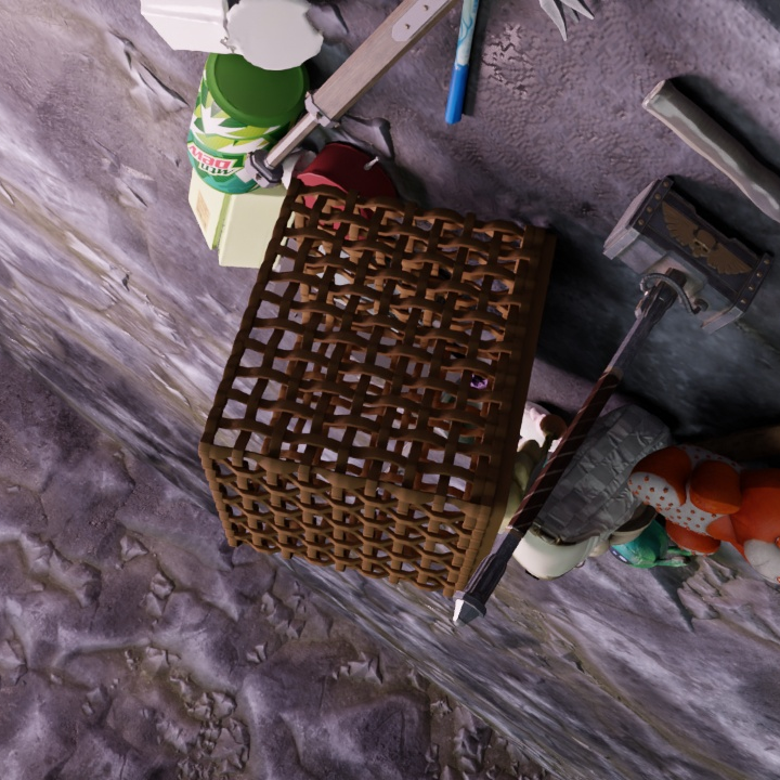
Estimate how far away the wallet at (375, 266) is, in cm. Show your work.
Opposite edges: (326, 303), (446, 269)
Actual span: about 12.2 cm
Span in pixels = sqrt((446 - 326)^2 + (303 - 269)^2) = 125 px
Focal length: about 990 px
Distance = focal length * actual span / span in pixels = 990 * 12.2 / 125 = 96.6 cm
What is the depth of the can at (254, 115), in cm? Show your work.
Opposite edges: (259, 67), (227, 193)
Actual span: about 10.9 cm
Span in pixels = sqrt((259 - 227)^2 + (193 - 67)^2) = 130 px
Distance = focal length * actual span / span in pixels = 990 * 10.9 / 130 = 83.0 cm
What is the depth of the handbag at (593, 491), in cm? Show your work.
Opposite edges: (534, 402), (535, 578)
Actual span: about 16.2 cm
Span in pixels = sqrt((535 - 534)^2 + (578 - 402)^2) = 176 px
Distance = focal length * actual span / span in pixels = 990 * 16.2 / 176 = 91.1 cm
